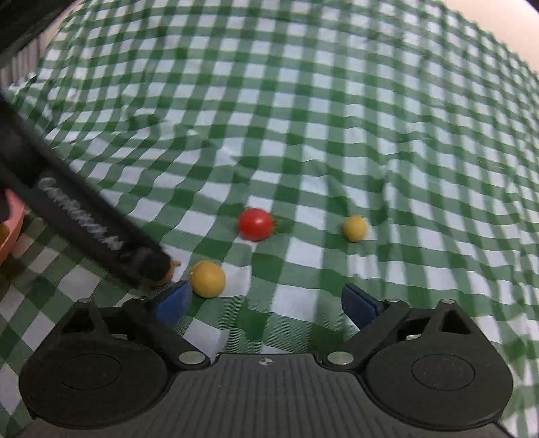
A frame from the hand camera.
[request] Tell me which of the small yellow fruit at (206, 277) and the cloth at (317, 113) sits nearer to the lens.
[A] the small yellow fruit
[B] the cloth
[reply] [A]
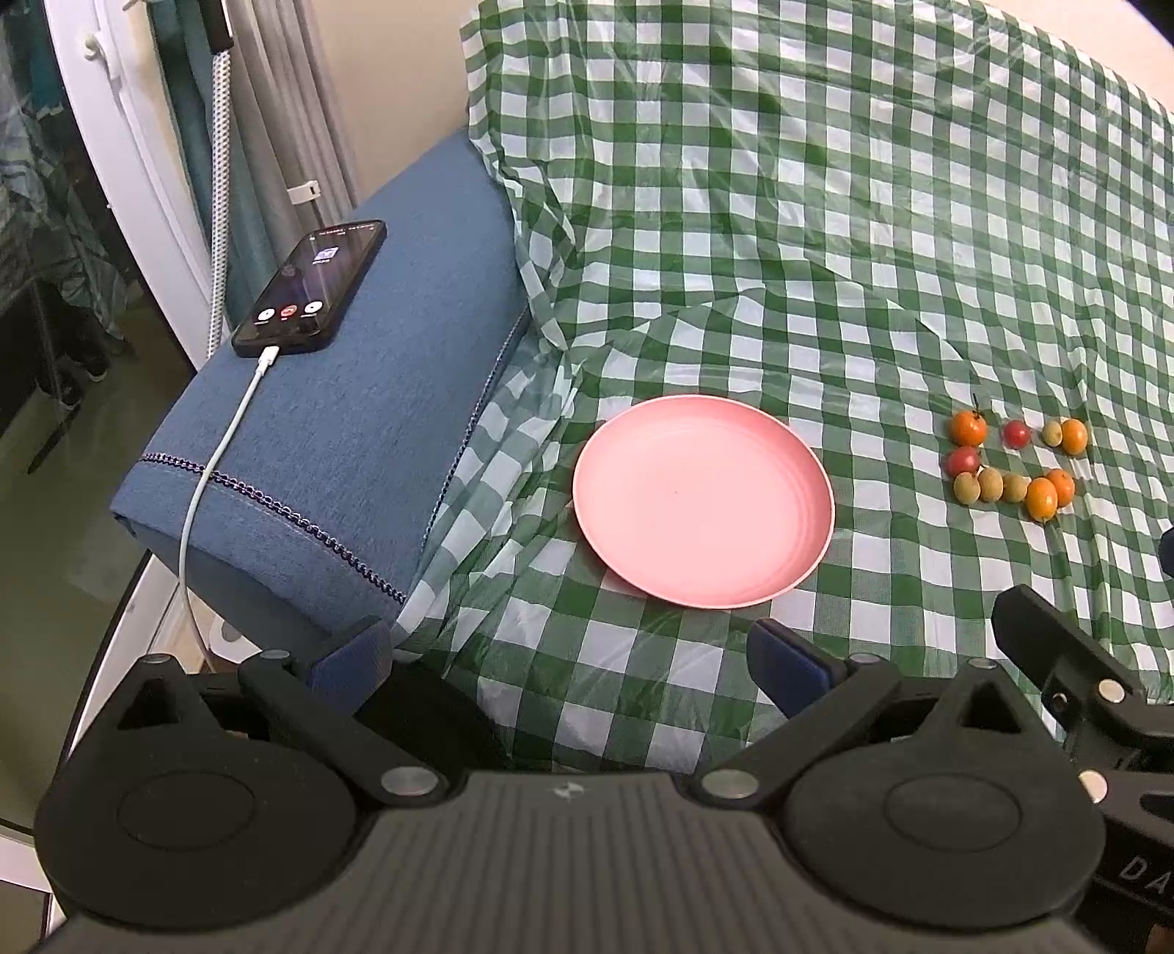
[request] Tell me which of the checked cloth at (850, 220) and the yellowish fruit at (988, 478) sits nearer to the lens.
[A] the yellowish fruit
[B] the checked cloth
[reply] [A]
